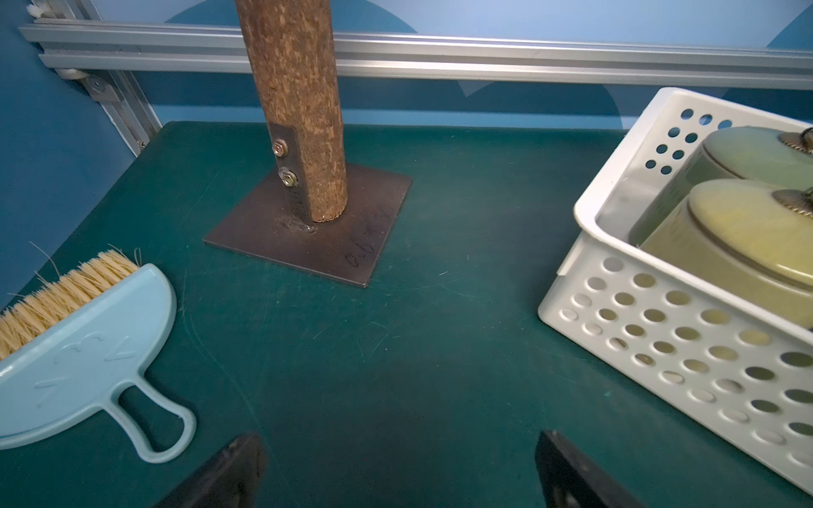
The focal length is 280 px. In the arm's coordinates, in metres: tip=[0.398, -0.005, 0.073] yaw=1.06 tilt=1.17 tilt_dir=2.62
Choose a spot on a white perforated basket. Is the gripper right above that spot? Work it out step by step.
White perforated basket: at (709, 352)
Spot straight below the gripper: (396, 469)
Error right in the image: about 0.153 m
Error up in the image: about 0.041 m
Image right, in the arm's axes = (cos(yaw), sin(yaw)) = (cos(1.06), sin(1.06)) = (0.489, 0.872)
Image up, in the arm's axes = (-sin(yaw), cos(yaw)) = (-0.872, 0.489)
Move = error right * image right + error up * image up = 0.153 * (0.489, 0.872) + 0.041 * (-0.872, 0.489) = (0.039, 0.153) m
New position = tip + move = (0.398, -0.005) + (0.039, 0.153) = (0.437, 0.148) m
Length of the move = sqrt(0.039^2 + 0.153^2) = 0.158 m
Lined up (within 0.02 m)? 0.158 >= 0.02, so no
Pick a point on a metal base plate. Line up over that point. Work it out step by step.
Metal base plate: at (334, 249)
Spot straight below the gripper: (396, 469)
Error right in the image: about -0.050 m
Error up in the image: about 0.137 m
Image right, in the arm's axes = (cos(yaw), sin(yaw)) = (cos(1.06), sin(1.06)) = (0.489, 0.872)
Image up, in the arm's axes = (-sin(yaw), cos(yaw)) = (-0.872, 0.489)
Move = error right * image right + error up * image up = -0.050 * (0.489, 0.872) + 0.137 * (-0.872, 0.489) = (-0.144, 0.023) m
New position = tip + move = (0.398, -0.005) + (-0.144, 0.023) = (0.254, 0.018) m
Length of the move = sqrt((-0.144)^2 + 0.023^2) = 0.146 m
Lined up to begin with (within 0.02 m)? 0.146 >= 0.02, so no
